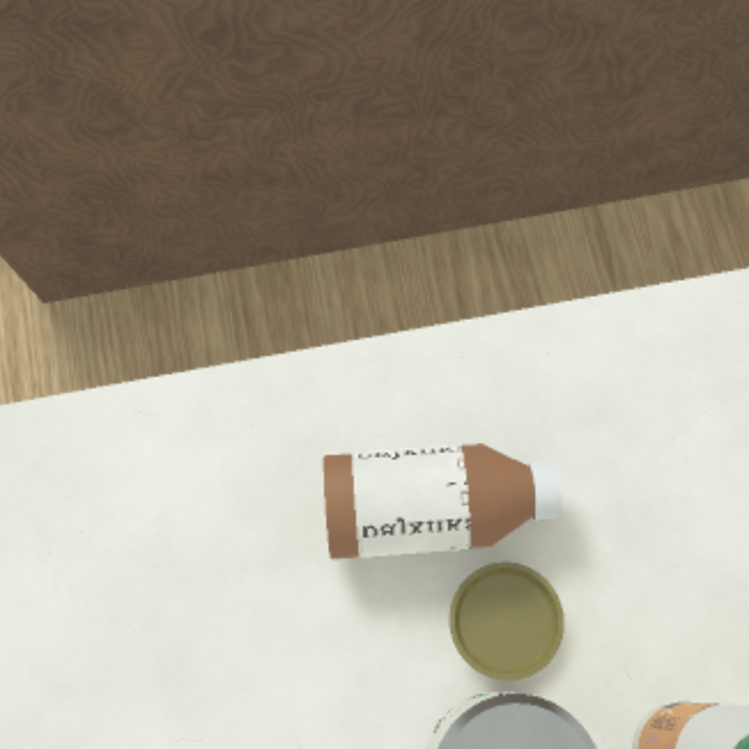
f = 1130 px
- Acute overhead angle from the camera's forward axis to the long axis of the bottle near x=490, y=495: 88°
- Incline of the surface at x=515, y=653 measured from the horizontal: 1°
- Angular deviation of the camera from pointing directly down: 15°
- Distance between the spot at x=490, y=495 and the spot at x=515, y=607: 0.075 meters
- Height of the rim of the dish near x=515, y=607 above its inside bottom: 0.007 meters
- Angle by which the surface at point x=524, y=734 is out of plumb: 90°
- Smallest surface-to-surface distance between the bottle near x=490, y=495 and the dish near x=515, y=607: 0.011 meters
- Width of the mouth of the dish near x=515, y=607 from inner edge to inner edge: 0.054 meters
